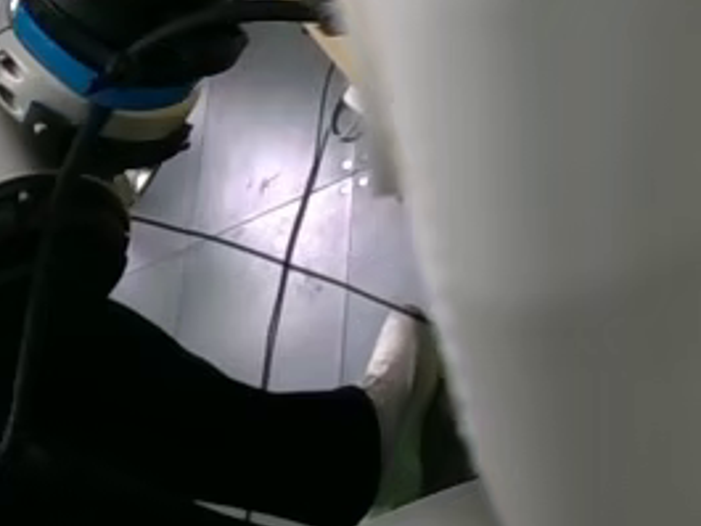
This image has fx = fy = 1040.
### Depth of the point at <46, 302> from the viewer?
30.8 cm

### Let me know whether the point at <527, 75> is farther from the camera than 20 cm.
nope

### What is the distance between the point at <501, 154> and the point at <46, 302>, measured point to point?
23.1 cm

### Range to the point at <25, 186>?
28.9 cm

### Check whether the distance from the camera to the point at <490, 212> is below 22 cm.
yep

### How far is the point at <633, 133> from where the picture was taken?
9.8 cm

